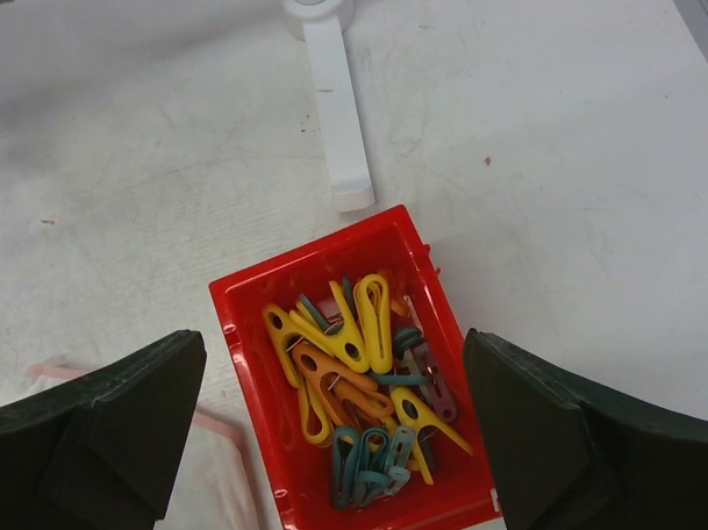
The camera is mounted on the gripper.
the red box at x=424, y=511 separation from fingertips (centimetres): 16
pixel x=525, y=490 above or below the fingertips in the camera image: below
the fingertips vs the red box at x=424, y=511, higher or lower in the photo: higher
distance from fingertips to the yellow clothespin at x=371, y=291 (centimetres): 13
